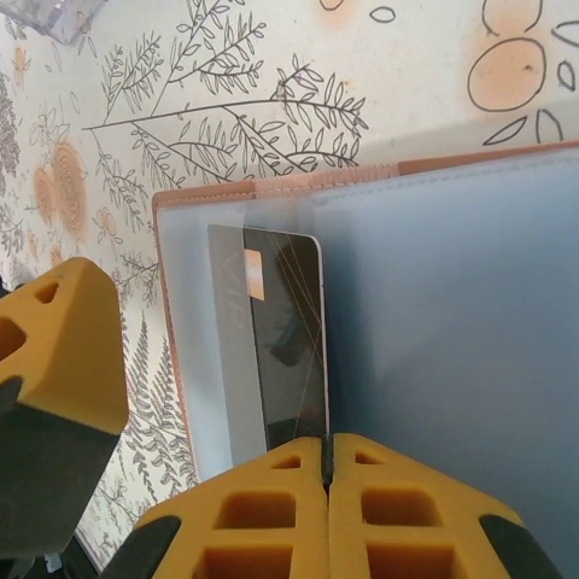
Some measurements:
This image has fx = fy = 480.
Q1. Please indicate whether the gripper jaws are to the right or left of the card holder at pixel (481,350) in the image.
A1. left

Q2. For the card holder at pixel (481,350), the stationary target, which direction must the dark card at pixel (287,350) be moved horizontally in the image?
A2. right

Q3. Based on this camera view, which vertical direction (down or up) decreases the gripper's distance from the card holder at pixel (481,350)?
A3. up

